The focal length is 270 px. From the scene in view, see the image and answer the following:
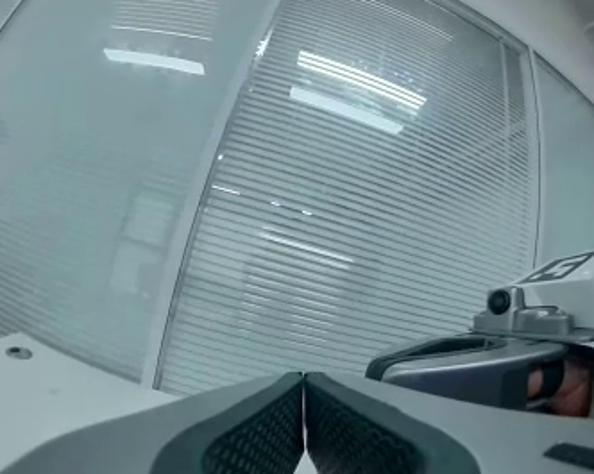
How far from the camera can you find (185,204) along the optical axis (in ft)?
2.04

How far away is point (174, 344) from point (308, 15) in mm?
1053

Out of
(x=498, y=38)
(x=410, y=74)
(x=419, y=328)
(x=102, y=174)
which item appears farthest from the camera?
(x=498, y=38)

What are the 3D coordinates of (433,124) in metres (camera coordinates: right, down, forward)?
(0.427, -0.356, 0.760)

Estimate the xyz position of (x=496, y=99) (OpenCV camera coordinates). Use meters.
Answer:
(0.750, -0.527, 0.821)

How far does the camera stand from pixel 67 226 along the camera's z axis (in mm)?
573

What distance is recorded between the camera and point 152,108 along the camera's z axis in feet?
2.09

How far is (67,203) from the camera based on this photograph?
0.58m

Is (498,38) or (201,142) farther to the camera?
(498,38)

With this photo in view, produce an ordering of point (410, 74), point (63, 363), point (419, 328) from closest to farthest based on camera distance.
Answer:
point (63, 363) < point (419, 328) < point (410, 74)

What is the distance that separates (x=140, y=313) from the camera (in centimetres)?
58.4

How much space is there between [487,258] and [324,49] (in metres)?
0.82

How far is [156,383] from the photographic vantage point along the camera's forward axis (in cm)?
56.4

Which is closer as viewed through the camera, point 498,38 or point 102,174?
point 102,174

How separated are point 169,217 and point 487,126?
1049mm

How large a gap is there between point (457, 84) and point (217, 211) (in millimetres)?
905

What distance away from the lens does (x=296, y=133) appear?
0.69 metres

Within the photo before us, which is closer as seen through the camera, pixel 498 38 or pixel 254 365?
pixel 254 365

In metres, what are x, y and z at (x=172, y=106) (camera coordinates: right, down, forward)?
(-0.330, -0.349, 0.646)

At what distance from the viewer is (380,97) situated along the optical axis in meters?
0.74

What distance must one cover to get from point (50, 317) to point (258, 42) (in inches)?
37.65

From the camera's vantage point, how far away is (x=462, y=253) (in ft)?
2.38

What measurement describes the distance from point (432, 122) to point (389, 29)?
381 mm
